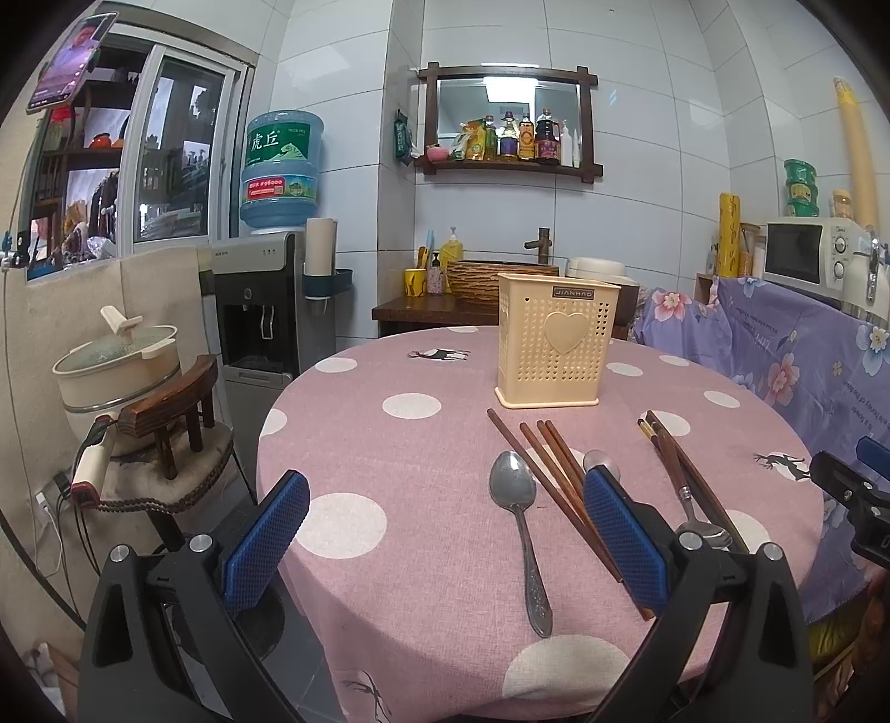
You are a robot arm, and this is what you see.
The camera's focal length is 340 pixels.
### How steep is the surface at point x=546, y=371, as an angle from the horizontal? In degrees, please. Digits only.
88

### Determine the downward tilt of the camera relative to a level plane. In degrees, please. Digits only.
19

